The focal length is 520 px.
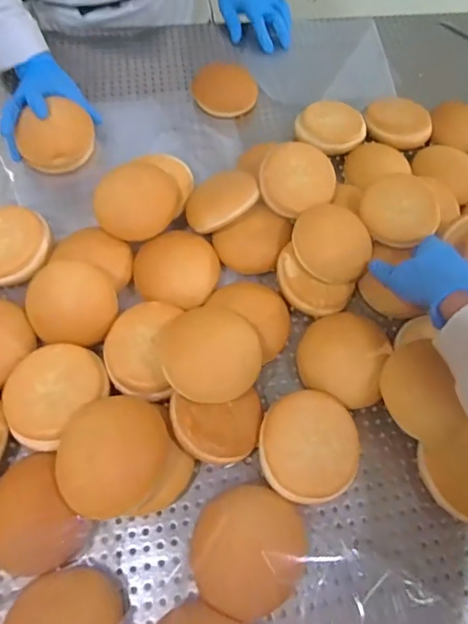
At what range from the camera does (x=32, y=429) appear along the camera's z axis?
0.55m

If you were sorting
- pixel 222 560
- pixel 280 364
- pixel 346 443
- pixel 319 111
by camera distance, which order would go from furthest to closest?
pixel 319 111 → pixel 280 364 → pixel 346 443 → pixel 222 560

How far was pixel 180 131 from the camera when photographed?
740mm

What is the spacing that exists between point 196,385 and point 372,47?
25.16 inches

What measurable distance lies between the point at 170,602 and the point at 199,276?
1.025 feet

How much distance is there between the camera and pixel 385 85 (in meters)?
0.76

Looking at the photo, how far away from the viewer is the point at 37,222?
62.7cm

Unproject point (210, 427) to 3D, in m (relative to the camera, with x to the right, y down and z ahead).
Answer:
(-0.020, 0.104, 0.529)

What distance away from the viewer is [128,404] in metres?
0.51

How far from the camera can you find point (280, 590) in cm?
49.8

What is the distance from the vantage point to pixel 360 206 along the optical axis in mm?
619

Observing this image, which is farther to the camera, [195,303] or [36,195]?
[36,195]

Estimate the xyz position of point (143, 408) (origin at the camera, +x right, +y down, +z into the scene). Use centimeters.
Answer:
(-8.3, 8.4, 51.3)

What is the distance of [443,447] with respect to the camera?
0.54 m

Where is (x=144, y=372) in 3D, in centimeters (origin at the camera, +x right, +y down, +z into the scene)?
(-9.2, 5.6, 56.8)

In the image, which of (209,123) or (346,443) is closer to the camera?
(346,443)

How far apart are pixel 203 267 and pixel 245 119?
0.942 ft

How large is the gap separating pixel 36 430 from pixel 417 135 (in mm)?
614

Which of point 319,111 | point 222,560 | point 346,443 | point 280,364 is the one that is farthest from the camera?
point 319,111

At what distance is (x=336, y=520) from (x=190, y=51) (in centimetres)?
72.8

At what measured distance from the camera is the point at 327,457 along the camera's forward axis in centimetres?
54.6

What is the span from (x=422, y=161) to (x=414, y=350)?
314 millimetres

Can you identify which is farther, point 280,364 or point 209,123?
point 209,123
